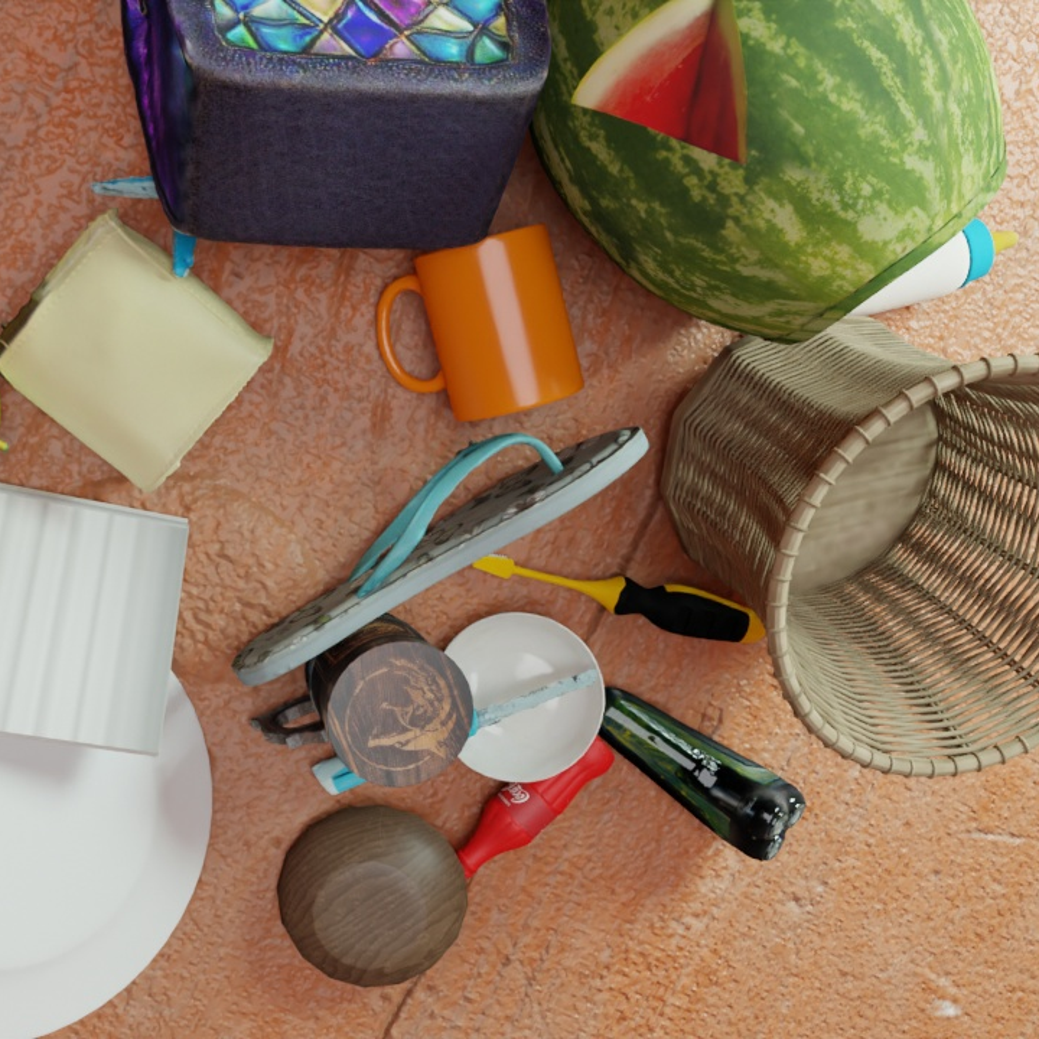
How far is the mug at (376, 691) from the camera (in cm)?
75.2
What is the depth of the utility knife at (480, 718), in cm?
79.5
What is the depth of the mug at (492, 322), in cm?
76.2
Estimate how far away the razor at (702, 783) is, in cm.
83.1
